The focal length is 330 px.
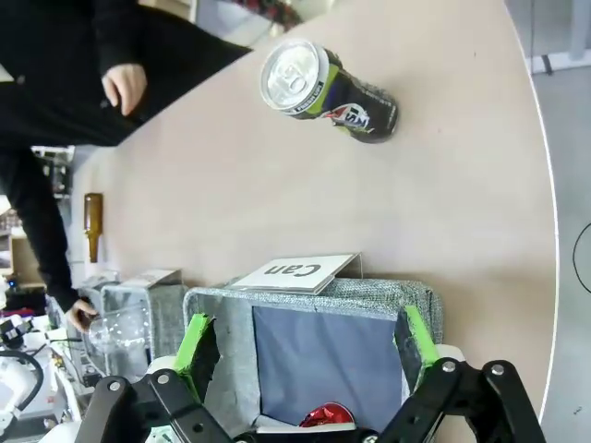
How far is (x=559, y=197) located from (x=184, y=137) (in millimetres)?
1036

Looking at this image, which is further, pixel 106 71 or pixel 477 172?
pixel 106 71

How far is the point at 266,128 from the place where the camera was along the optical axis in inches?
16.24

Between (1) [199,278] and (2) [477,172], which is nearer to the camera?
(2) [477,172]

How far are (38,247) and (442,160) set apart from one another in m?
0.825

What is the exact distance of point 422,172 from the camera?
0.946 ft

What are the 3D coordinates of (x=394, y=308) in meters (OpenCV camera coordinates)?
(0.071, 0.058, 0.231)

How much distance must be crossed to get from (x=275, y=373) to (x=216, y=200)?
0.839 feet

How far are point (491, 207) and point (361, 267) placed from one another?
0.461 feet

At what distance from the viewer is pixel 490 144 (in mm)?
246

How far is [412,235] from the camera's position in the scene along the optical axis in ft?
0.972

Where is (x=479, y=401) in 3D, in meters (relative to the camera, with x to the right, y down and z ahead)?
(0.062, 0.058, 0.091)

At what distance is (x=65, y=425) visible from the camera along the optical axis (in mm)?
682

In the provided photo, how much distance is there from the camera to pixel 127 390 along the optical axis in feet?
0.294

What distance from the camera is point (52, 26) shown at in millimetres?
419

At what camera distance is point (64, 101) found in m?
0.543

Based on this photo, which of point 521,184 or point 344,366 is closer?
point 521,184
